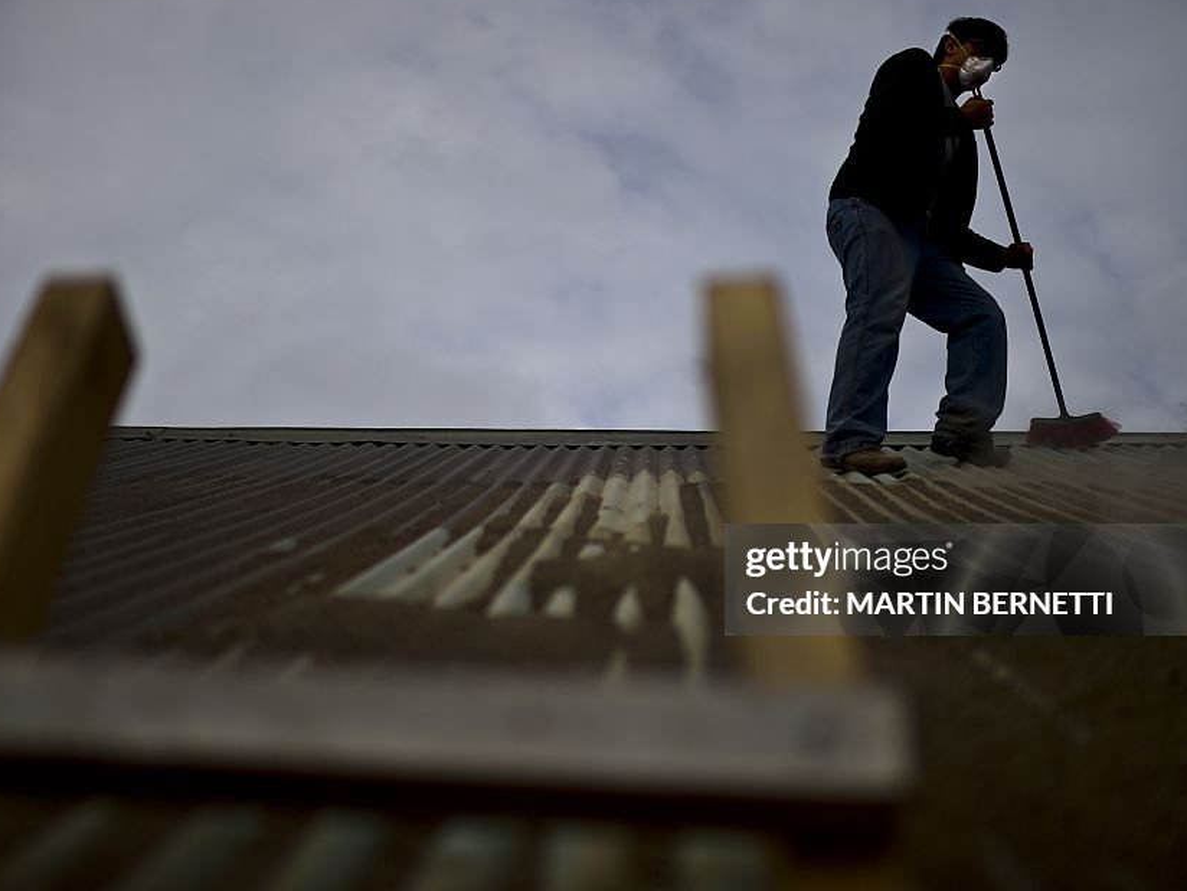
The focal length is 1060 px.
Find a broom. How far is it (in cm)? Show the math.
Position in the image: (1060, 424)
Edge pixels: (974, 92), (1075, 447)
Size in the image = sqrt((1075 - 974)**2 + (447 - 92)**2) = 369 px
Actual size ~ 150.9 cm
Depth = focal length * actual size / size in the image = 1060 * 150.9 / 369 = 433.5 cm
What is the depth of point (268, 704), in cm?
113.7
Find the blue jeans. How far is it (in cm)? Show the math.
Position in the image: (878, 325)
Edge pixels: (866, 201), (942, 434)
Size in the image = sqrt((942 - 866)**2 + (434 - 201)**2) = 245 px
Actual size ~ 79.4 cm
Depth = focal length * actual size / size in the image = 1060 * 79.4 / 245 = 343.5 cm
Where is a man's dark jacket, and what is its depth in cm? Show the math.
Position in the image: (916, 157)
Edge pixels: (882, 67), (961, 261)
Size in the image = sqrt((961 - 882)**2 + (261 - 67)**2) = 209 px
Actual size ~ 68.6 cm
Depth = focal length * actual size / size in the image = 1060 * 68.6 / 209 = 347.9 cm
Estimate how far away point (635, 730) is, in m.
1.111
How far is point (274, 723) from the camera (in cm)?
113.3
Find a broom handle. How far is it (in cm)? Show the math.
Position in the image: (1024, 273)
Edge pixels: (977, 90), (1066, 414)
Size in the image = sqrt((1066 - 977)**2 + (414 - 90)**2) = 336 px
Actual size ~ 143.8 cm
Depth = focal length * actual size / size in the image = 1060 * 143.8 / 336 = 453.7 cm
